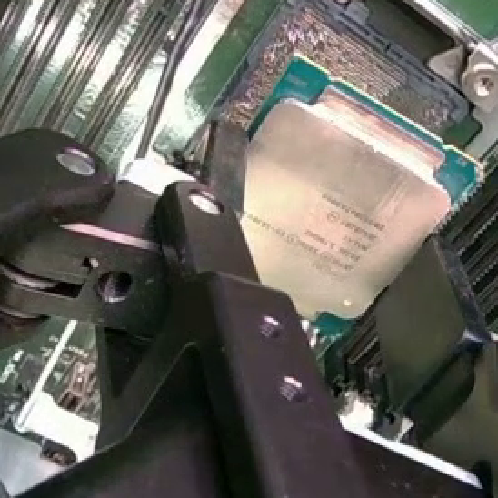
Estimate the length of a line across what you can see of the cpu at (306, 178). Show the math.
Real span ≈ 4.2 cm
Edge pixels: (250, 138), (411, 253)
Span in the image = √((411 - 250)² + (253 - 138)²) = 198 px
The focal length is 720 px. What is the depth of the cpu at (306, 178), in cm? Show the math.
Depth = focal length × real span / span in the image = 720 × 4.2 / 198 = 15.3 cm
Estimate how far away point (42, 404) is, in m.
0.171
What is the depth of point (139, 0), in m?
0.162
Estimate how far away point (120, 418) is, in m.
0.100
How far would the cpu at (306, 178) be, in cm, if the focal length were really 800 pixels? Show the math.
Depth = focal length × real span / span in the image = 800 × 4.2 / 198 = 17.0 cm
